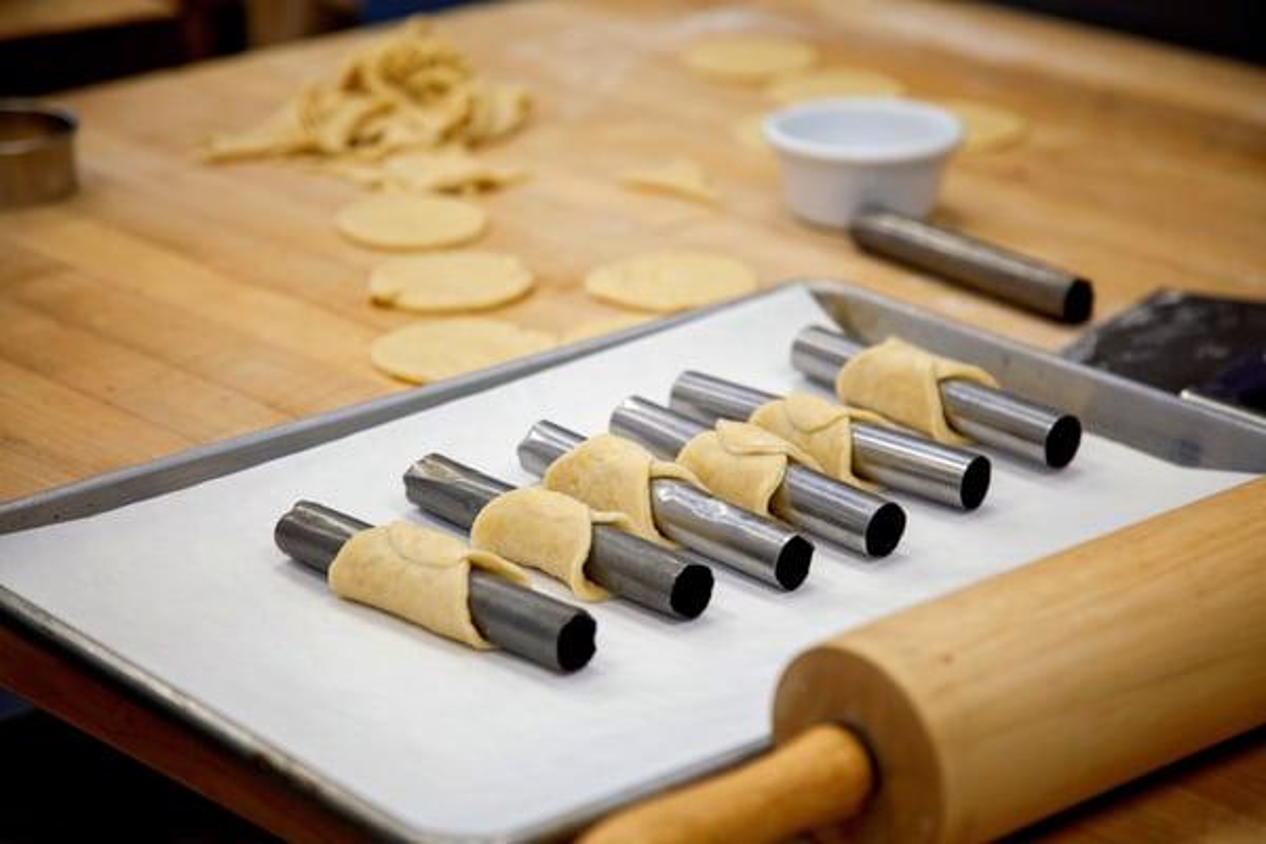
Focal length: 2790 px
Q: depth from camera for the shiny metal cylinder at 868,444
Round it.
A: The shiny metal cylinder at 868,444 sits 109 cm from the camera.
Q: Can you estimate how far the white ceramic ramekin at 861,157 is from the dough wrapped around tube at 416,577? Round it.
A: The Euclidean distance from the dough wrapped around tube at 416,577 to the white ceramic ramekin at 861,157 measures 49 cm.
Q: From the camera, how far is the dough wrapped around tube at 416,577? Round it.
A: The z-distance from the camera to the dough wrapped around tube at 416,577 is 100 cm.
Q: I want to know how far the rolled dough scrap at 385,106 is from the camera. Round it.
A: The range from the camera to the rolled dough scrap at 385,106 is 159 cm.
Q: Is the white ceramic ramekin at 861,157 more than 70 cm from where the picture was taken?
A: yes
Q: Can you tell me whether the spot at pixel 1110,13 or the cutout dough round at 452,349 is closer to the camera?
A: Of the spot at pixel 1110,13 and the cutout dough round at 452,349, nearest the camera position is the cutout dough round at 452,349.
